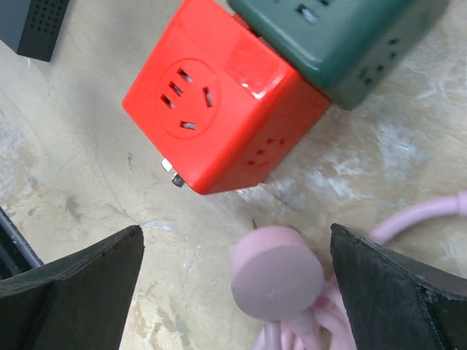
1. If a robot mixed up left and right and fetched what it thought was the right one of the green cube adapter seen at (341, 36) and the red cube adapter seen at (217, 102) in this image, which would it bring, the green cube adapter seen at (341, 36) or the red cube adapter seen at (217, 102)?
the red cube adapter
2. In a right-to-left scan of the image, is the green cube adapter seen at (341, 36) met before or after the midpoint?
before
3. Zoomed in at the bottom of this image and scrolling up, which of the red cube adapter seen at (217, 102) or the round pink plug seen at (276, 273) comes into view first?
the round pink plug
